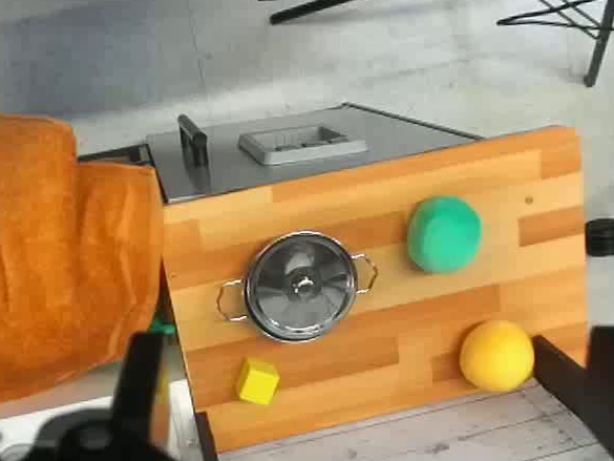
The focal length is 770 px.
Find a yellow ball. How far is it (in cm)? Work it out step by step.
Location: (496, 356)
Edge pixels: (459, 356), (534, 356)
Apparent size = 534 − 459 = 75 px
True size ≈ 6.9 cm
Distance from the camera = focal length × true size ÷ apparent size = 770 × 6.9 ÷ 75 = 70.8 cm
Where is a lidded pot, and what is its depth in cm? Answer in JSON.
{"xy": [299, 288], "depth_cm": 68.1}
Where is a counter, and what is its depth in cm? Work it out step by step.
Location: (529, 294)
Edge pixels: (180, 332), (583, 249)
Apparent size = √((583 − 180)² + (332 − 249)²) = 411 px
True size ≈ 39.0 cm
Distance from the camera = focal length × true size ÷ apparent size = 770 × 39.0 ÷ 411 = 73.1 cm
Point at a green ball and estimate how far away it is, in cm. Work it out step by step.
Location: (444, 235)
Edge pixels: (445, 195), (445, 274)
Apparent size = 274 − 195 = 79 px
True size ≈ 7.1 cm
Distance from the camera = focal length × true size ÷ apparent size = 770 × 7.1 ÷ 79 = 69.2 cm
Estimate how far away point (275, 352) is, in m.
0.722
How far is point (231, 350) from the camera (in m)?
0.712
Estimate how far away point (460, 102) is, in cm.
135.9
